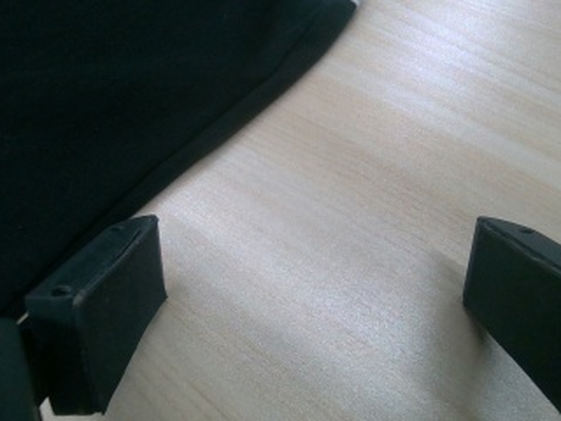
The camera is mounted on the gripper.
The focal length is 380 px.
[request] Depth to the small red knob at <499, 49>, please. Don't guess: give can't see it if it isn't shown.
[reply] can't see it
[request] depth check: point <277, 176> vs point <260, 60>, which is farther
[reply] point <260, 60>
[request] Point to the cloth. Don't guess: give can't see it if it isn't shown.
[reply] <39, 113>
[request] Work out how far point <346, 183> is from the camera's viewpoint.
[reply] 12.5cm
